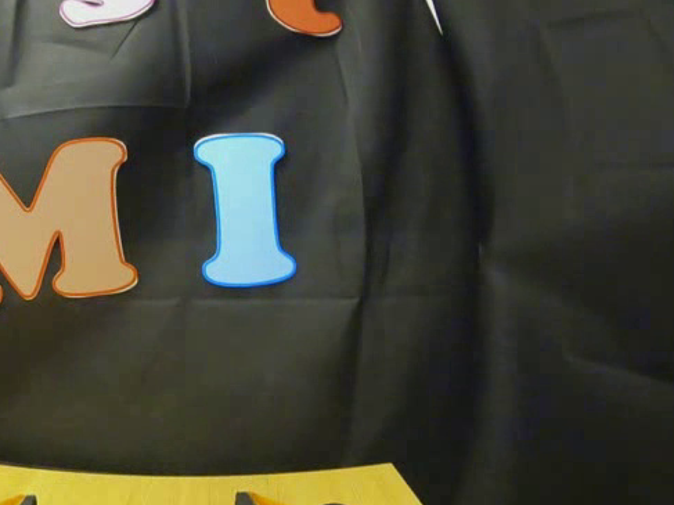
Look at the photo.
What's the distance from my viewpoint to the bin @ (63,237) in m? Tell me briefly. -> I can't see the bin here.
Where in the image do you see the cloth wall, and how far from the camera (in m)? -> (501,282), 0.819 meters
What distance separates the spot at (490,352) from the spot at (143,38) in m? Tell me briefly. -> The Euclidean distance from the spot at (490,352) to the spot at (143,38) measures 0.873 meters.
